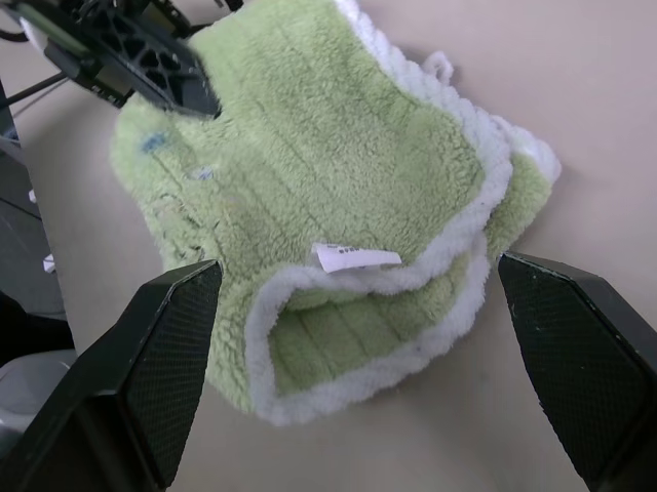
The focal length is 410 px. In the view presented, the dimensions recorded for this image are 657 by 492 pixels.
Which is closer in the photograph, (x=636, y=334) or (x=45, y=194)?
(x=636, y=334)

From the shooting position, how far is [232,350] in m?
0.112

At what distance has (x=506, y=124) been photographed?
0.149 meters

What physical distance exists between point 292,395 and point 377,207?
69 millimetres

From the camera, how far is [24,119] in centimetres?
31.9

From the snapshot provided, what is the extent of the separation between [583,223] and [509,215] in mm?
24

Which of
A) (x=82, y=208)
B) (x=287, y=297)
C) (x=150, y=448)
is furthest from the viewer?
(x=82, y=208)

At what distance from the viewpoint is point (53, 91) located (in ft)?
1.071

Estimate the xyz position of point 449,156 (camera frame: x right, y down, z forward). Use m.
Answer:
(0.044, -0.031, 0.140)

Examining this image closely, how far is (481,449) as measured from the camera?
11.5 cm

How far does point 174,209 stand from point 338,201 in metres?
0.059

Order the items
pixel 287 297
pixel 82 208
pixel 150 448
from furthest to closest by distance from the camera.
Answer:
pixel 82 208 → pixel 287 297 → pixel 150 448

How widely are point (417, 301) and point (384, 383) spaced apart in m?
0.028

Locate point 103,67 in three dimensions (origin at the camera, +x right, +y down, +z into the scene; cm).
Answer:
(-9.6, -7.8, 17.5)

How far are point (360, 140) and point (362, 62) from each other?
0.034 metres

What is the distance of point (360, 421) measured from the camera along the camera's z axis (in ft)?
0.415

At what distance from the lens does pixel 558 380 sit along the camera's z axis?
0.248ft

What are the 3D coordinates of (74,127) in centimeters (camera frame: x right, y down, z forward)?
(-18.0, -8.6, 29.0)

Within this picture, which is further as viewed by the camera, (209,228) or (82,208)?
(82,208)

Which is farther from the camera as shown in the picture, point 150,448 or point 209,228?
point 209,228

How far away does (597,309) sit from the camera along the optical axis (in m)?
0.067

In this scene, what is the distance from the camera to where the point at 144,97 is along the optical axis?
6.70 inches

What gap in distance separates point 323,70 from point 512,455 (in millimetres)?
150
